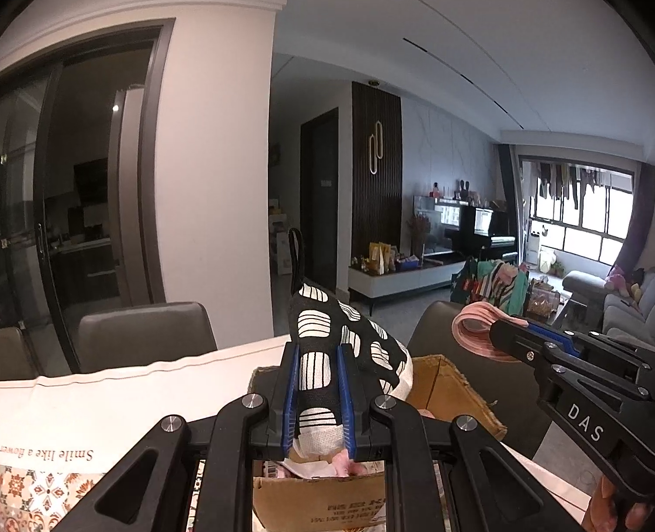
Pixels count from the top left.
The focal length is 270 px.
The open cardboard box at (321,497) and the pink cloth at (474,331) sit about 16.9 cm from each other.
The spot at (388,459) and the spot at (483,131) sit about 451.0 cm from each other.
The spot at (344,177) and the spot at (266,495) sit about 271.4 cm from each other.
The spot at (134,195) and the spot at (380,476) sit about 147.6 cm from each other.
